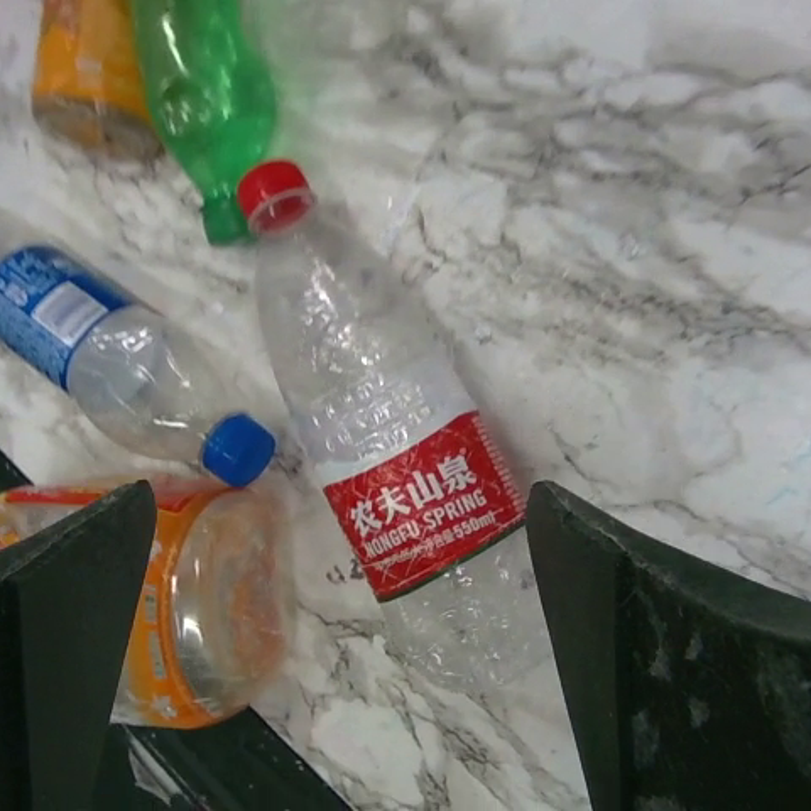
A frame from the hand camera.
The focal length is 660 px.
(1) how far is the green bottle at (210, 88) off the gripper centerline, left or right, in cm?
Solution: Maybe 6.0 centimeters to the left.
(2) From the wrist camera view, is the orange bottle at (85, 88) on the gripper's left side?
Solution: yes
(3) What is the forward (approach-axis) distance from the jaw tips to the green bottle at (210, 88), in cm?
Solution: About 21.4 centimeters.
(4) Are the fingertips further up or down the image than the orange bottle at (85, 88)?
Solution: The fingertips are further down in the image.
